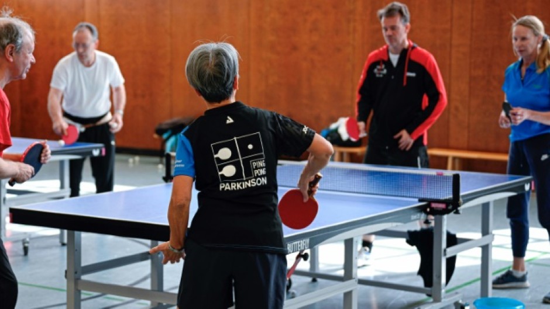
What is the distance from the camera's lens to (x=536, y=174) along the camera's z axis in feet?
16.6

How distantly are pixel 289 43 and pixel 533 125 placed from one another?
6.51 metres

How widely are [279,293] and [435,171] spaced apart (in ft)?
6.85

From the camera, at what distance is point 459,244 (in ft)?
15.6

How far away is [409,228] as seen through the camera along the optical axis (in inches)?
282

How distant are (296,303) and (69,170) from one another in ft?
11.9

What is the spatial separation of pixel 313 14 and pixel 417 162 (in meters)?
5.64

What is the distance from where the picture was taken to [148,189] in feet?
14.7

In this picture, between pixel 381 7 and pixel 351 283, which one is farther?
pixel 381 7

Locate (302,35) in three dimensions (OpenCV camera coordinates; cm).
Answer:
(37, -158, 1117)

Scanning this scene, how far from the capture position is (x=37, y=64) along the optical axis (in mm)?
13531

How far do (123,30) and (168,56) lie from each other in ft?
2.95

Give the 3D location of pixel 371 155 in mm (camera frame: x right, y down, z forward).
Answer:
(671, 4, 5871)

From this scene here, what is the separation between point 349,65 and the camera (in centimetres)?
1080

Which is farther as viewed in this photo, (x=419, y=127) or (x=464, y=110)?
(x=464, y=110)

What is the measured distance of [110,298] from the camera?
5055mm

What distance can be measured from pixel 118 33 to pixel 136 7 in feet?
1.67

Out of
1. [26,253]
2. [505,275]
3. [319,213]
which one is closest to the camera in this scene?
[319,213]

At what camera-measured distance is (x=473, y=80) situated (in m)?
9.90

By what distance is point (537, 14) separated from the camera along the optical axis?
934 centimetres

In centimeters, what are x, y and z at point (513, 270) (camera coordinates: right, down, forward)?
(150, 73, 530)

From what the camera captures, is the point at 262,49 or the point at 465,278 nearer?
the point at 465,278

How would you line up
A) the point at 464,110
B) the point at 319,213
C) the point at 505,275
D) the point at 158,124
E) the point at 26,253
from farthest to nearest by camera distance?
the point at 158,124, the point at 464,110, the point at 26,253, the point at 505,275, the point at 319,213
